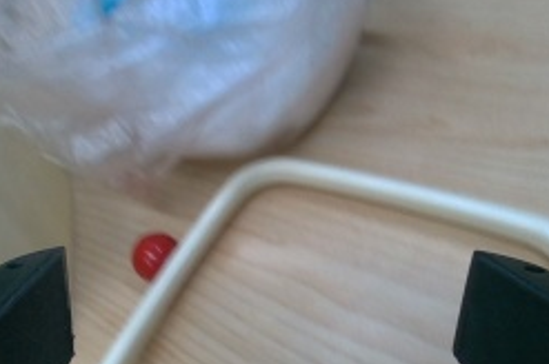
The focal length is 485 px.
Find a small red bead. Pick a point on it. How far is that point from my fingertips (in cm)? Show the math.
Where the fingertips would meet: pixel (253, 281), depth ≈ 11.2 cm
Small red bead: pixel (154, 253), depth ≈ 23.1 cm
Ahead = object depth - fingertip depth = 23.1 - 11.2 = 11.9 cm
Right of the fingertips ≈ -3.8 cm
Down from the fingertips ≈ -0.6 cm
Distance = √(ahead² + right² + down²) = √(11.9² + (-3.8)² + (-0.6)²) = 12.5 cm
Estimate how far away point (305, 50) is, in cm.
21.1
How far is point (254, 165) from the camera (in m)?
0.26
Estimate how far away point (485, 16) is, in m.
0.28
